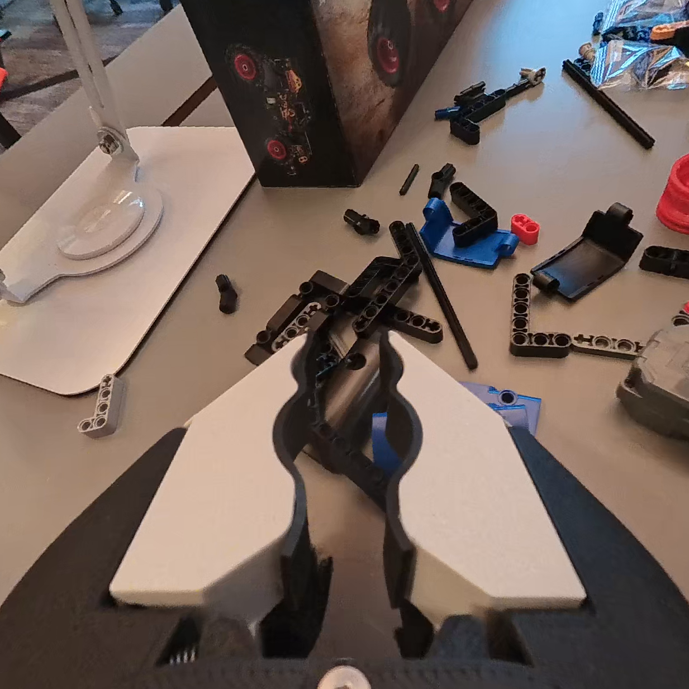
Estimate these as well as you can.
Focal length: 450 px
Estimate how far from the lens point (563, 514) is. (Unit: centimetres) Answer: 7.2 centimetres
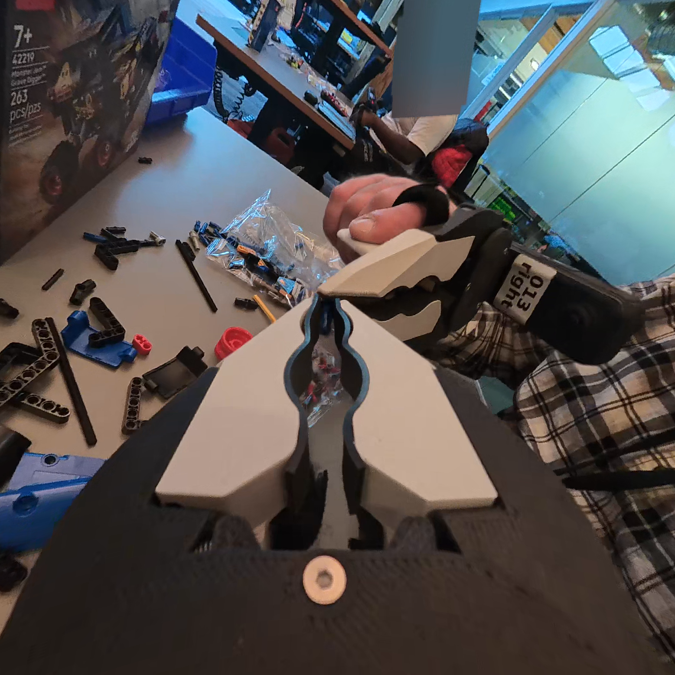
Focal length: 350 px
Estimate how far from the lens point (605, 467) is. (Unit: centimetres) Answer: 30.1 centimetres
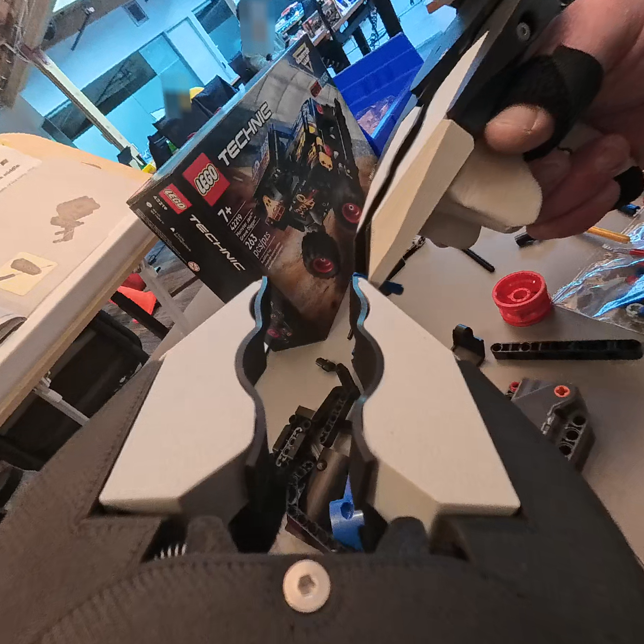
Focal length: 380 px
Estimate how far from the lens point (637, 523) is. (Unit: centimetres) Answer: 15.8 centimetres
